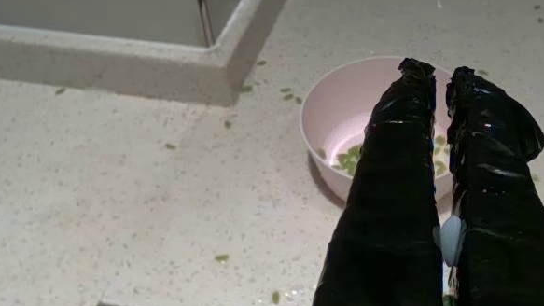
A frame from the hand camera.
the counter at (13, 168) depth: 0.454 m
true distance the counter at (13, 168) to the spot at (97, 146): 0.054 m
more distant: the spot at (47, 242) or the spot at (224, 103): the spot at (224, 103)
